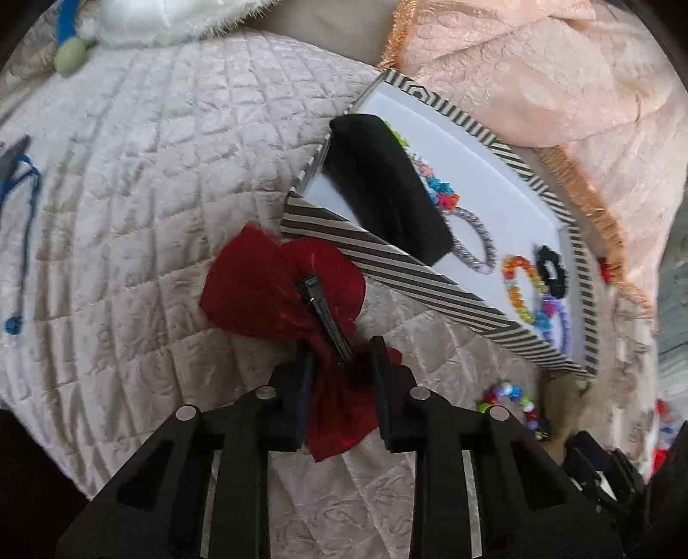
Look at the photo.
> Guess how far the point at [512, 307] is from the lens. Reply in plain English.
The distance from the camera to the point at [512, 307] is 190 mm.
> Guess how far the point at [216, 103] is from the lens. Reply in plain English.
The distance from the camera to the point at [216, 103] is 171 mm.
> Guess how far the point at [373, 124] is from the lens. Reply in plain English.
The distance from the camera to the point at [373, 124] is 140 mm.
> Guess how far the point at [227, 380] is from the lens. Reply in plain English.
The distance from the camera to the point at [227, 380] is 106 mm.
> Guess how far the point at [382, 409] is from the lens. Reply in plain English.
The distance from the camera to the point at [382, 409] is 76 mm.
